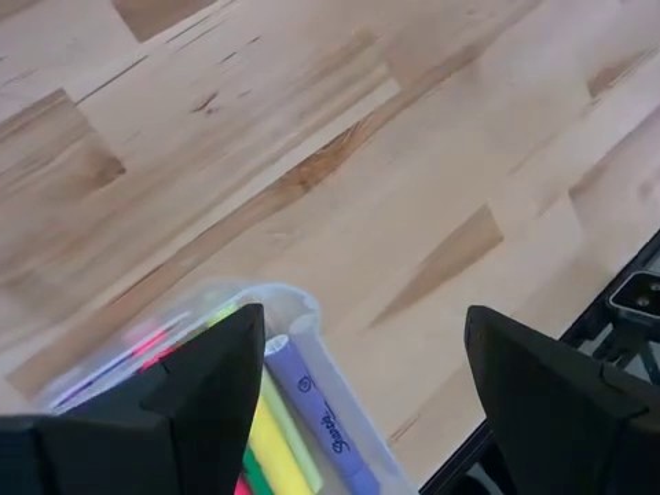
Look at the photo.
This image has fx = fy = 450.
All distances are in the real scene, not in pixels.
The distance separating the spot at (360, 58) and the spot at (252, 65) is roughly 6.3 cm.
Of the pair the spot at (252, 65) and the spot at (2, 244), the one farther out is the spot at (252, 65).
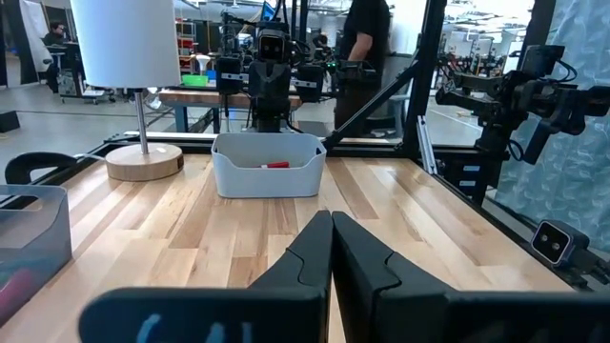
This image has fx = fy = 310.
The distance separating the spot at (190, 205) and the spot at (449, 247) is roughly 39.6 cm.
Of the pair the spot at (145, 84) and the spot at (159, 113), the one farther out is the spot at (159, 113).
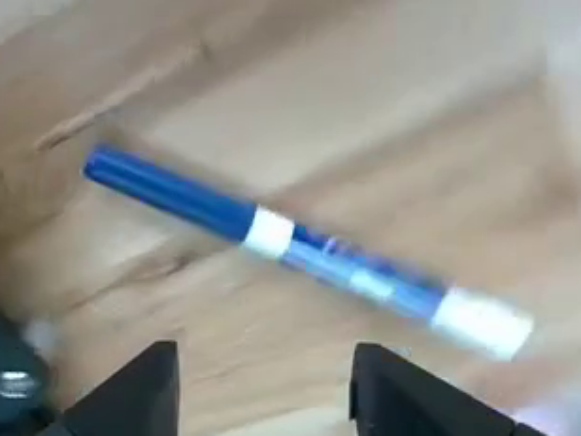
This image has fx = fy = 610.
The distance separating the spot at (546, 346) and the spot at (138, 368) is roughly 15.0 cm.
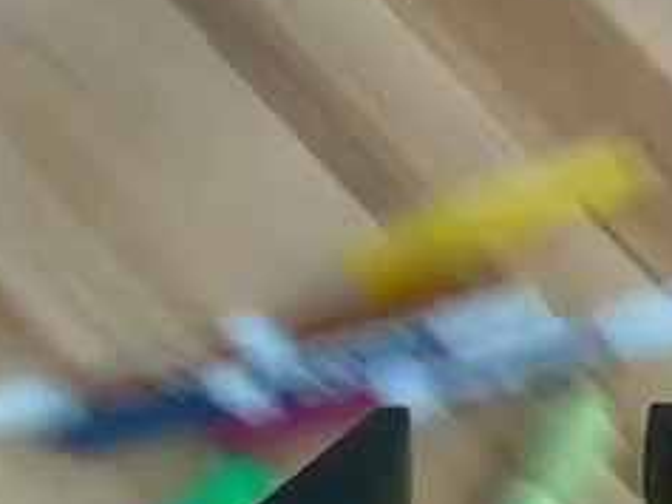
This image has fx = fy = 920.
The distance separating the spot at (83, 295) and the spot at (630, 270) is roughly 15.0 cm.
